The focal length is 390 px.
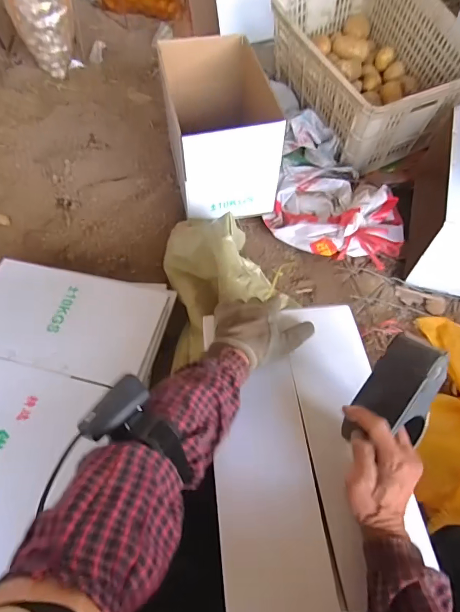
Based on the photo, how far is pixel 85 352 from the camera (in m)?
0.807

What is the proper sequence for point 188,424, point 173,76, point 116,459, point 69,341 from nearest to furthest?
point 116,459
point 188,424
point 69,341
point 173,76

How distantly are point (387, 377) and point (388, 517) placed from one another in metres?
0.148

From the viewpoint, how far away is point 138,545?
0.919ft

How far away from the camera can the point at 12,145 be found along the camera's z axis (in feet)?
4.024

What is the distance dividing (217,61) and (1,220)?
746mm

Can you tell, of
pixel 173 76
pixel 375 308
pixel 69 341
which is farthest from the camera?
pixel 173 76

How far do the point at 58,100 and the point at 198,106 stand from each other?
53.9 centimetres

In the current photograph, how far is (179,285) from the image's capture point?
0.937m

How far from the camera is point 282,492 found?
1.565ft

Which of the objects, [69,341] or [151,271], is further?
[151,271]

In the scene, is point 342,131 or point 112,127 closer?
point 342,131

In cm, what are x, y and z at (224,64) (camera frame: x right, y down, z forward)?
(-1.6, -67.5, 107.8)

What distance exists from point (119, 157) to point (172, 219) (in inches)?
13.27

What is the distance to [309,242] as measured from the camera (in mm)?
1028

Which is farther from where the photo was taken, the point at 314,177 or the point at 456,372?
the point at 314,177

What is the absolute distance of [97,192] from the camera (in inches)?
45.28

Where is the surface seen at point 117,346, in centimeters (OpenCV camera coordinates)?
(-23.9, 8.6, 81.9)

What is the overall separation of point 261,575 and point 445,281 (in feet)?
2.731

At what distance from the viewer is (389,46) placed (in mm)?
1244

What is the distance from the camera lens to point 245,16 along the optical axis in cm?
132.7

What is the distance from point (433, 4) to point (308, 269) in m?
0.806

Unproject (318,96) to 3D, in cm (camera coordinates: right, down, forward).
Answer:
(26.3, -62.2, 114.6)
